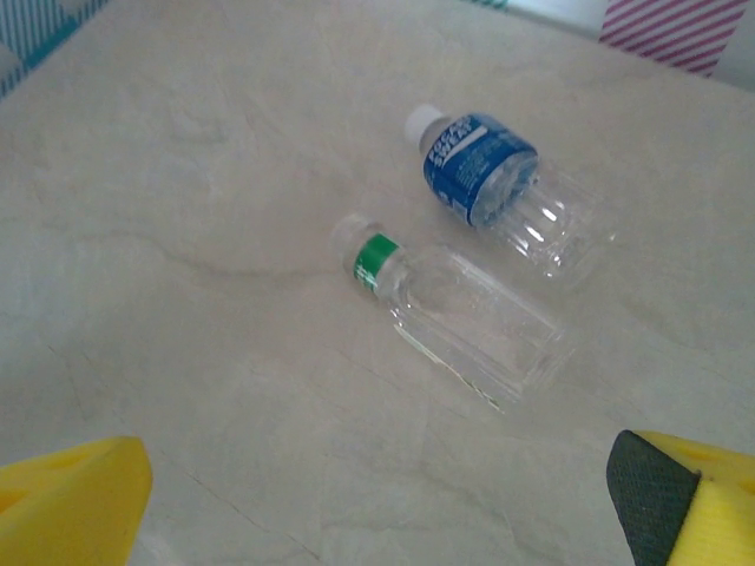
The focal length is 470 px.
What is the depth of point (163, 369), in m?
0.350
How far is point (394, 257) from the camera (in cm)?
28.3
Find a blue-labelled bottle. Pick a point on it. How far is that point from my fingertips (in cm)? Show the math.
Where the fingertips would meet: pixel (379, 459), depth ~ 9.3 cm
Blue-labelled bottle: pixel (484, 171), depth ~ 27.7 cm
Ahead = object depth - fingertip depth = 27.7 - 9.3 = 18.4 cm
Right of the fingertips ~ 6.6 cm
Down from the fingertips ~ -10.3 cm
Straight-line distance = sqrt(ahead**2 + right**2 + down**2) = sqrt(18.4**2 + 6.6**2 + (-10.3)**2) = 22.1 cm
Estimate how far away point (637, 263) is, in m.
0.294
